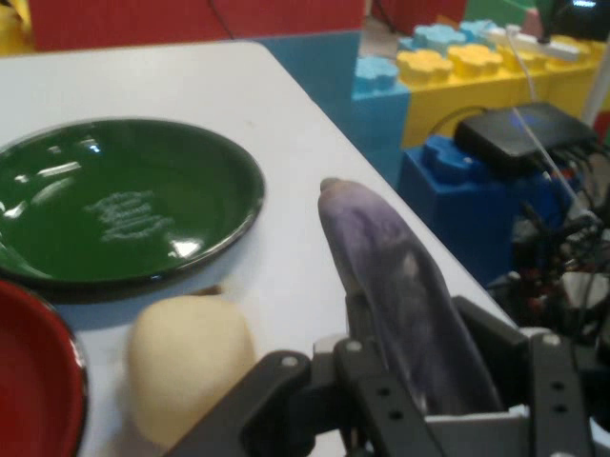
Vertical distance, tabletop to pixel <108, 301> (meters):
0.000
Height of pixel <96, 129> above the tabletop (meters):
0.028
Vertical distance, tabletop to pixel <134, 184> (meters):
0.000
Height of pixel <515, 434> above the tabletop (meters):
0.192
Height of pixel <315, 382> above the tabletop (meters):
0.174
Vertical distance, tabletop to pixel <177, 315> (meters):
0.064
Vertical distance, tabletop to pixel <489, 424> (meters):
0.190
